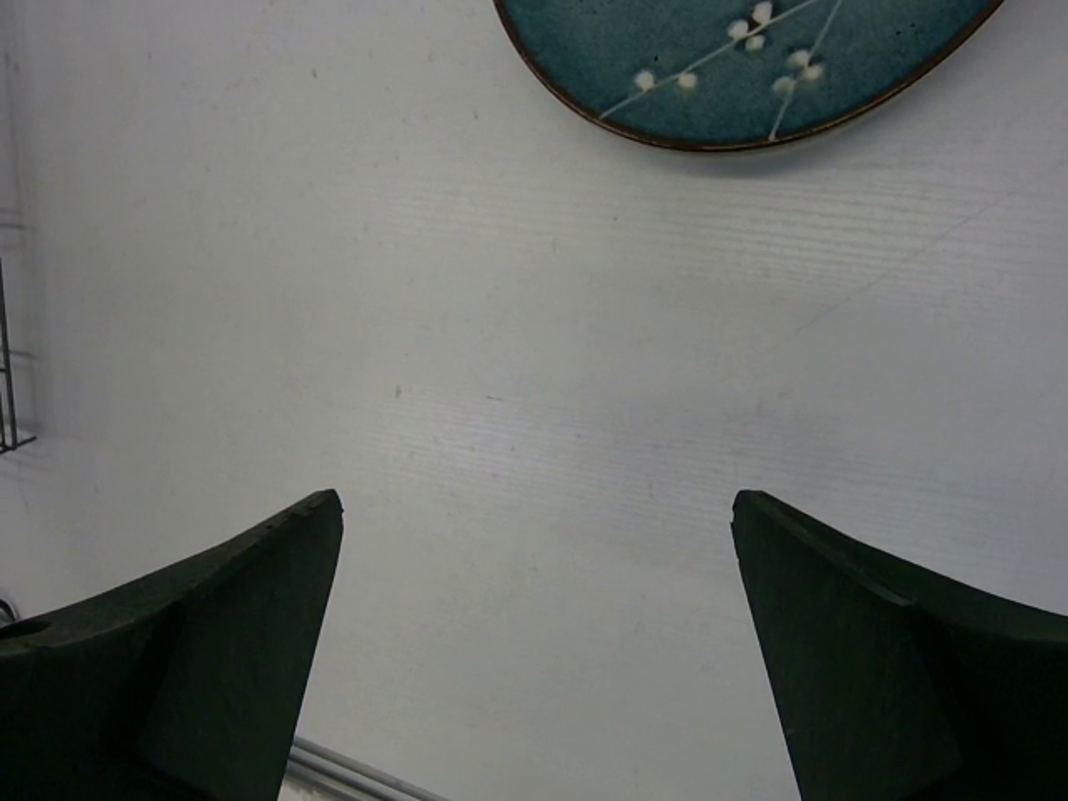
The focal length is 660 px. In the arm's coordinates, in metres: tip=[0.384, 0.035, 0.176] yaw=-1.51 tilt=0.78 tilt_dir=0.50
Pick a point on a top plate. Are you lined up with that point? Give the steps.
Top plate: at (670, 74)
Going straight down, the gripper lands at: (686, 399)
Offset right in the image ≈ -0.002 m
Offset up in the image ≈ 0.136 m
Image right, in the arm's axes = (cos(yaw), sin(yaw)) = (cos(-1.51), sin(-1.51)) = (0.061, -0.998)
Image up, in the arm's axes = (-sin(yaw), cos(yaw)) = (0.998, 0.061)
Move = offset right · image right + offset up · image up = -0.002 · (0.061, -0.998) + 0.136 · (0.998, 0.061) = (0.136, 0.010) m
New position = tip + move = (0.384, 0.035) + (0.136, 0.010) = (0.520, 0.045) m
Length of the move = √(0.136² + 0.010²) = 0.136 m
Lined up (within 0.02 m)? 0.136 ≥ 0.02, so no
